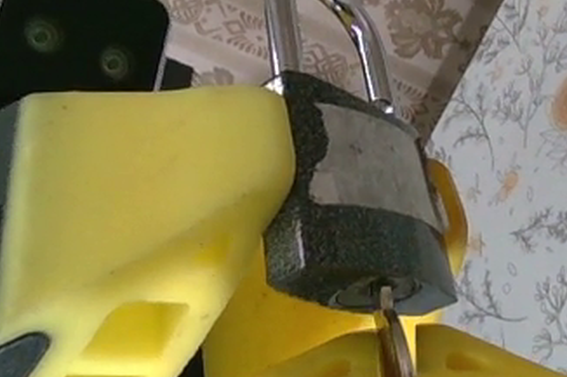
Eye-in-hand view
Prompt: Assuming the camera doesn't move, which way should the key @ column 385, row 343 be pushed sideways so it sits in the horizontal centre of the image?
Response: Left.

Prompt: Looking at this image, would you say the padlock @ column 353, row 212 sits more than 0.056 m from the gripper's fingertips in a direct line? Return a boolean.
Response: False

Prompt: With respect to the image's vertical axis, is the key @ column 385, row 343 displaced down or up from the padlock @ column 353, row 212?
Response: Down.

